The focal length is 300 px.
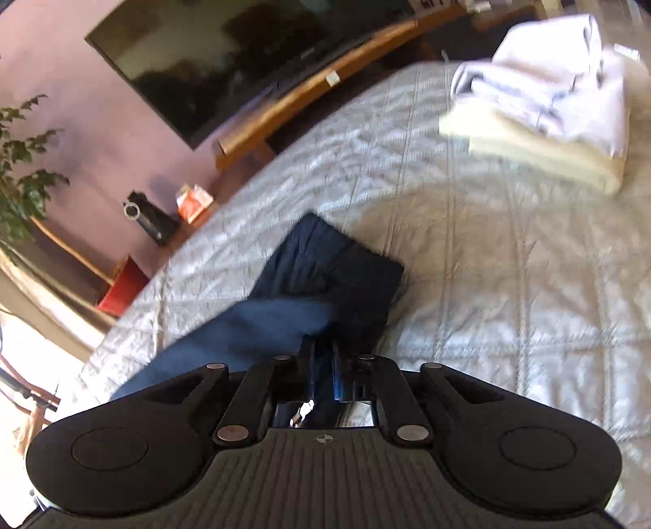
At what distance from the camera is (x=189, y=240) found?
45.9cm

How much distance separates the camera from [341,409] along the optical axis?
14.2cm

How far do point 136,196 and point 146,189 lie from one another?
7.29 inches

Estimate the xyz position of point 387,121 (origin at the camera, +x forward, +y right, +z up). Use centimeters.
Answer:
(33.5, 7.5, 18.7)

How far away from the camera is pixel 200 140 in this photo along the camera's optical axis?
32.65 inches

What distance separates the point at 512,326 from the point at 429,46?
1047 millimetres

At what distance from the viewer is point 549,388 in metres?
0.104

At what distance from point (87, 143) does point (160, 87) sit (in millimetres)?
475

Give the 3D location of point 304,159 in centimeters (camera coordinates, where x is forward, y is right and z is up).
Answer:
(38.9, -3.0, 15.5)

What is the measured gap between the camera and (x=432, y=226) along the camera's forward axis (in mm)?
203

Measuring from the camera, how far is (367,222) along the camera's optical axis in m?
0.243

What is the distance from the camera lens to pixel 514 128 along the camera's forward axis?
0.170 metres

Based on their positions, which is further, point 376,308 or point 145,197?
point 145,197

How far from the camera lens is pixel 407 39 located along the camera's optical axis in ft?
2.420

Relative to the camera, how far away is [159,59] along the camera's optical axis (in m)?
0.624

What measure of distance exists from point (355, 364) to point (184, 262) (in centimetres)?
39.3

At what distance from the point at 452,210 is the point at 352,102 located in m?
0.332

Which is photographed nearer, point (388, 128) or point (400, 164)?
point (400, 164)

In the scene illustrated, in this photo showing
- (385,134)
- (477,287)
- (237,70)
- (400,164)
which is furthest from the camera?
(237,70)

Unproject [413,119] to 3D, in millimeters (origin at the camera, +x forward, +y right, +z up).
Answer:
(306, 99, 177)

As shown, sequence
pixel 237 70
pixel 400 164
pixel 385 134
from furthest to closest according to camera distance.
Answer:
pixel 237 70 → pixel 385 134 → pixel 400 164

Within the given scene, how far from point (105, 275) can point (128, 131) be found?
1.828ft

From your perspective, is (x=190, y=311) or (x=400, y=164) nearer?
(x=400, y=164)
